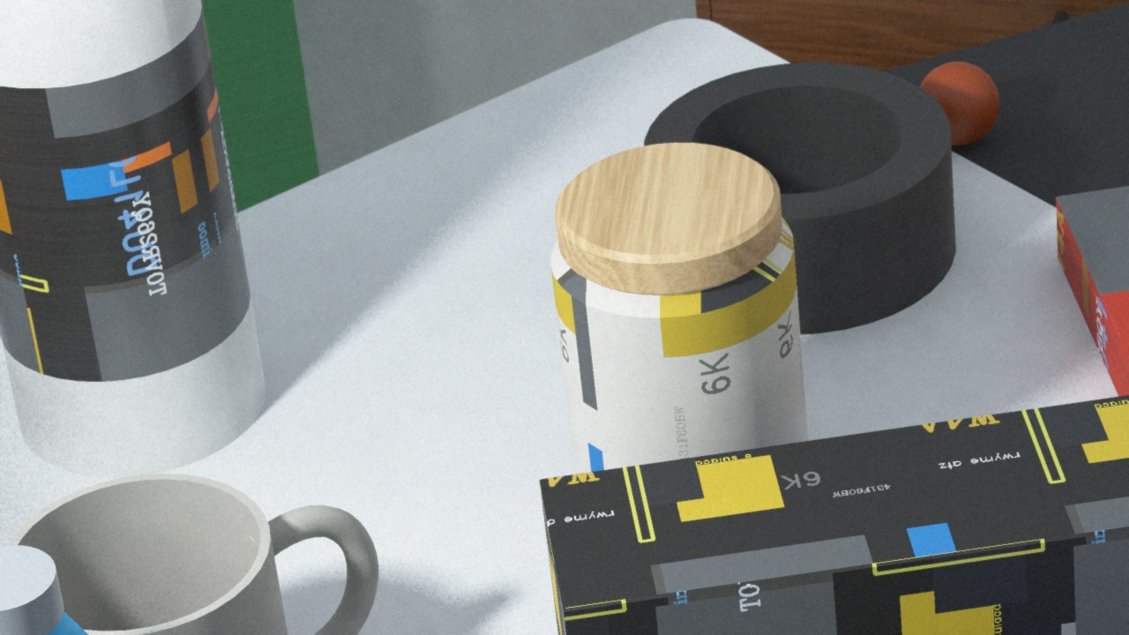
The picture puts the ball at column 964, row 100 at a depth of 1.43 m.
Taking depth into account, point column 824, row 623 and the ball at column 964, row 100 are 0.36 m apart.
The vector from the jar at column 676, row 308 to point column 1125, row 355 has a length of 0.18 m.
